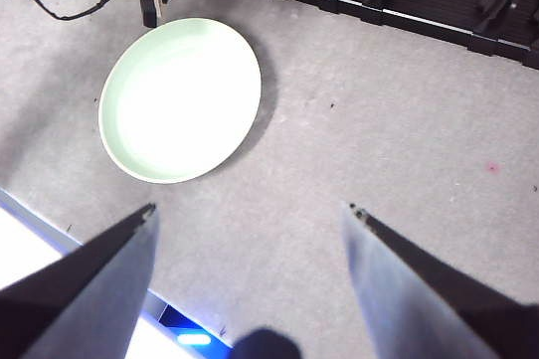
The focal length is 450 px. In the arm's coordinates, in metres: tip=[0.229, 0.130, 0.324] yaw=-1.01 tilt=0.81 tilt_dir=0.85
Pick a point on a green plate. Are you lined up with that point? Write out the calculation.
Green plate: at (183, 89)
Where the gripper would land if lowered straight down: (352, 284)
Error right in the image ≈ -0.181 m
Error up in the image ≈ 0.218 m
Image right, in the arm's axes = (cos(yaw), sin(yaw)) = (cos(-1.01), sin(-1.01)) = (0.532, -0.847)
Image up, in the arm's axes = (-sin(yaw), cos(yaw)) = (0.847, 0.532)
Move = error right × image right + error up × image up = -0.181 × (0.532, -0.847) + 0.218 × (0.847, 0.532) = (0.088, 0.269) m
New position = tip + move = (0.229, 0.130) + (0.088, 0.269) = (0.317, 0.399) m
Length of the move = √(0.088² + 0.269²) = 0.283 m
Lined up (within 0.02 m)? 0.283 ≥ 0.02, so no
